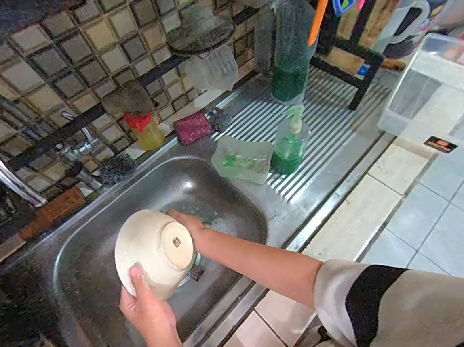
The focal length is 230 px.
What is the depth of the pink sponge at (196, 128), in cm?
65.4
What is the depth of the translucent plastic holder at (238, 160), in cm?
57.4
